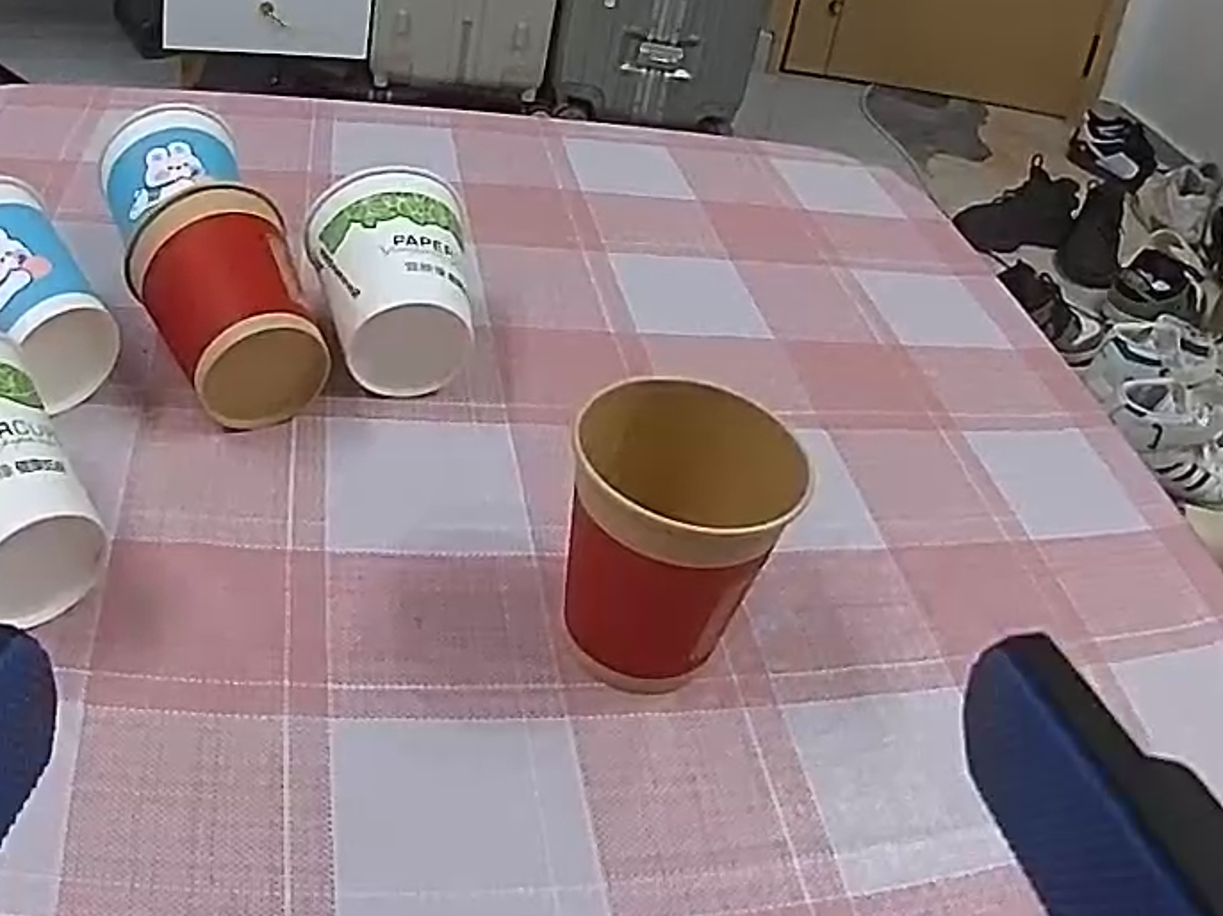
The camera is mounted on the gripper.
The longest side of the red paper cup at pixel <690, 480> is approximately 3.8 inches.
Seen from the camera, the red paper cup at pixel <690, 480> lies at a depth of 14.3 inches.
